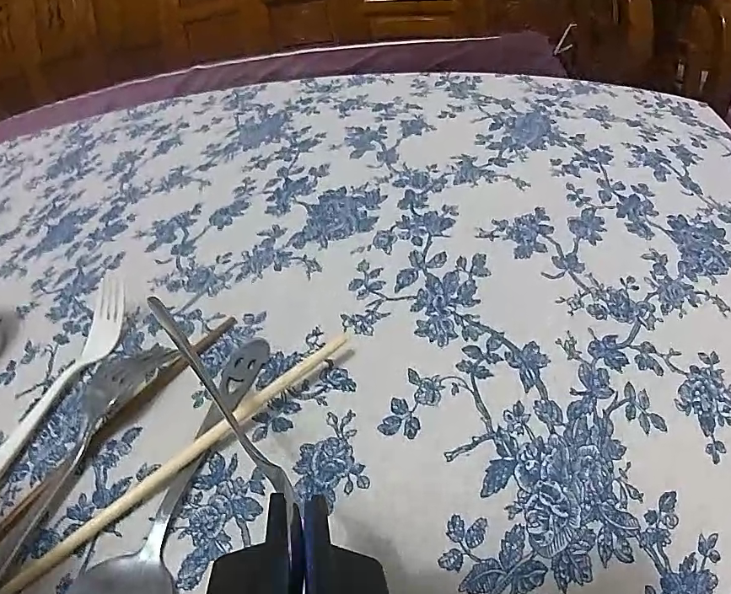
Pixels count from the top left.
- Is distance camera to point (524, 233) smaller than 40 cm? Yes or no?
- yes
- Is the gap between the camera and point (578, 222) smaller than 17 cm? Yes or no?
- no
- How far off is point (578, 222) from point (128, 15)? No need to be exact.
- 130 cm
- Please tell me the depth of point (403, 355) as seen from the camera. No need to be exact.
- 23 cm
- What depth would a depth sensor at the camera report for point (15, 345)? No need to be exact.
- 27 cm
- depth from camera for point (514, 366)
No need to be exact.
- 22 cm
